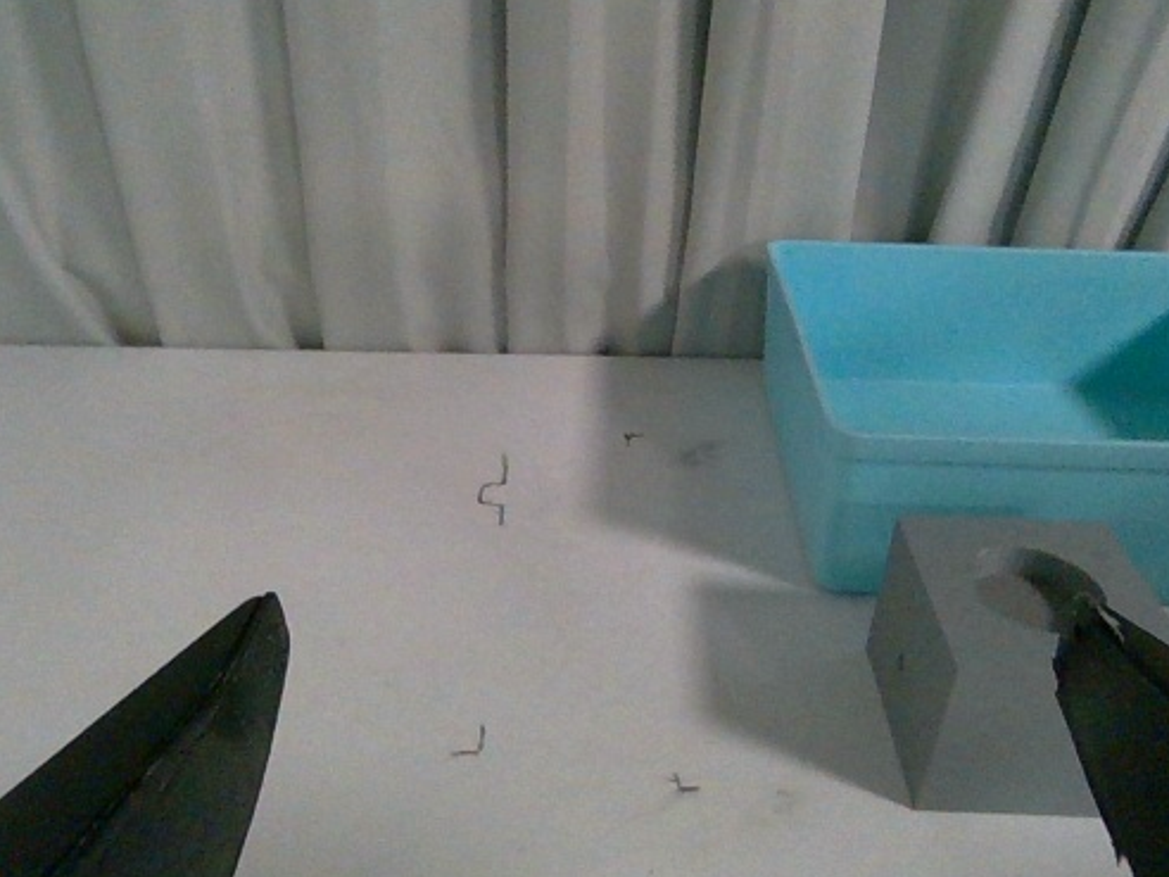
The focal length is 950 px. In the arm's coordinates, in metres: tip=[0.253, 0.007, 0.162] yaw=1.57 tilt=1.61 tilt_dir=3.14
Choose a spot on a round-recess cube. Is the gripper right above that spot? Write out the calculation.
Round-recess cube: pixel (996, 664)
Spot straight below the gripper: below the image
Error right in the image ≈ 0.151 m
Error up in the image ≈ 0.172 m
Image right, in the arm's axes = (cos(yaw), sin(yaw)) = (cos(1.57), sin(1.57)) = (0.001, 1.000)
Image up, in the arm's axes = (-sin(yaw), cos(yaw)) = (-1.000, 0.001)
Move = error right · image right + error up · image up = 0.151 · (0.001, 1.000) + 0.172 · (-1.000, 0.001) = (-0.172, 0.151) m
Target = tip + move = (0.253, 0.007) + (-0.172, 0.151) = (0.081, 0.158) m
Length of the move = √((-0.172)² + 0.151²) = 0.229 m
Lined up (within 0.02 m)? 0.229 ≥ 0.02, so no
